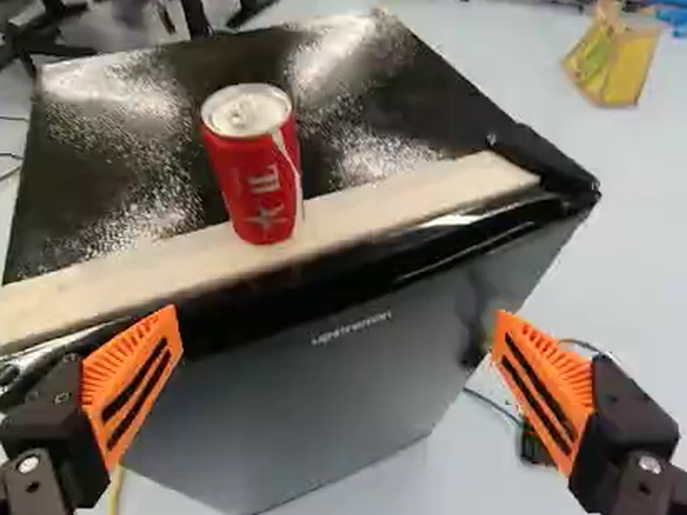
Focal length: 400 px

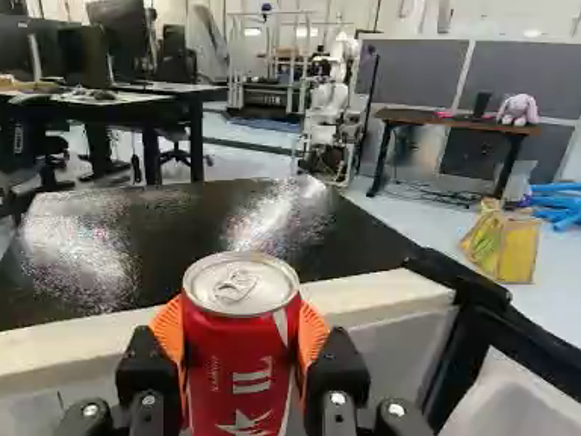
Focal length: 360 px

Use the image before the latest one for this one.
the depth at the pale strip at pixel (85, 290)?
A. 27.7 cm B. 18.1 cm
A

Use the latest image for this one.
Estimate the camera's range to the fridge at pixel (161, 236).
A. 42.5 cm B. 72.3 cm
A

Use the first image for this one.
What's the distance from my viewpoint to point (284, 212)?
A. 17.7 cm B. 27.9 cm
B

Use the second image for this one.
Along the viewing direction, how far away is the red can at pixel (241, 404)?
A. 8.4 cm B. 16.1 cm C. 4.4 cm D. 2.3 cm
B

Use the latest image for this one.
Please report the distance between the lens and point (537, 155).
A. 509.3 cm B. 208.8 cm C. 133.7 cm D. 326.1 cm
D

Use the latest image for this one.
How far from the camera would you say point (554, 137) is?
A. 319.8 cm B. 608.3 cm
A

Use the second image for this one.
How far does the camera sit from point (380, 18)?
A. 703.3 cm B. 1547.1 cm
A

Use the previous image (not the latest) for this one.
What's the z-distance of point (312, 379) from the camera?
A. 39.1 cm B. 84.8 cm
A

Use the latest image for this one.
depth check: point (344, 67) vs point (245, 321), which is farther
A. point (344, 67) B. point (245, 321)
A

